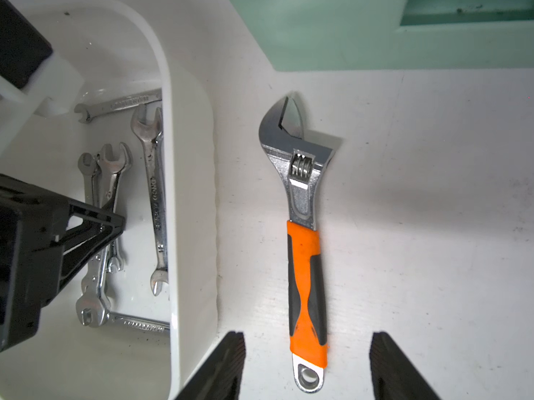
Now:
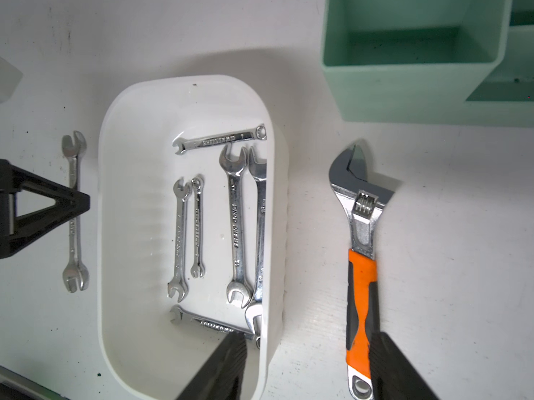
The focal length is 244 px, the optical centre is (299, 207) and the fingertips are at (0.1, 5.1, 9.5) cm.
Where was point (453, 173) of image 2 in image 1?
[397, 126]
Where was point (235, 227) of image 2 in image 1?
[155, 206]
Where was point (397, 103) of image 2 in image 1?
[328, 37]
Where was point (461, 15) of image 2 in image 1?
out of view
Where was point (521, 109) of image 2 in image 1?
[462, 35]
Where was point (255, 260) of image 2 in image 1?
[176, 241]
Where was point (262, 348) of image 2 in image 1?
[173, 340]
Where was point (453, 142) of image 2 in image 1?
[395, 90]
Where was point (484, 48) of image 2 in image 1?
out of view
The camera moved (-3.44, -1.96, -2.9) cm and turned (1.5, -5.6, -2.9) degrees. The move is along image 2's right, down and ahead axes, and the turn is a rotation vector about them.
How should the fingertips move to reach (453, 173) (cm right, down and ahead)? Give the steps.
Match in image 1: (397, 126)
Lens distortion: small
Without the rotation = (397, 126) rotated by (-1.5, 5.6, 2.9) degrees = (429, 135)
Parallax in y = 135 - 173 = -38 px
Pixels from centre = 135 - 207 = -72 px
Depth = (focal length * move down - pixels from centre * move ahead) / parallax = (244 * (-1.96) - (-72) * (-2.9)) / (-38) = (-478.24 - 208.8) / (-38) = -687.04 / (-38) = 18.1 cm
Right of the camera ~ 11.5 cm
Down from the camera ~ -2.3 cm
Offset = (right, down, depth) - fingertips = (11.5, -2.3, 18.1) - (0.1, 5.1, 9.5) = (11.4, -7.4, 8.6) cm
Is that point where the fingertips would close? no
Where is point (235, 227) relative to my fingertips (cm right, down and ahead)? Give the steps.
Match in image 1: (155, 206)
Lens distortion: small
Without the rotation = (155, 206) rotated by (-1.5, 5.6, 2.9) degrees = (186, 206)
Parallax in x = 186 - 235 = -49 px
Pixels from centre = 186 - 299 = -113 px
Depth = (focal length * move right - pixels from centre * move ahead) / parallax = (244 * (-3.44) - (-113) * (-2.9)) / (-49) = (-839.36 - 327.7) / (-49) = -1167.06 / (-49) = 23.8 cm
Right of the camera = (x - centre x) * depth / focal length = (235 - 299) * 23.8 / 244 = -6.2 cm
Down from the camera = (y - centre y) * depth / focal length = (227 - 207) * 23.8 / 244 = 2.0 cm
Offset = (right, down, depth) - fingertips = (-6.2, 2.0, 23.8) - (0.1, 5.1, 9.5) = (-6.3, -3.1, 14.3) cm
Is that point where the fingertips would close? no
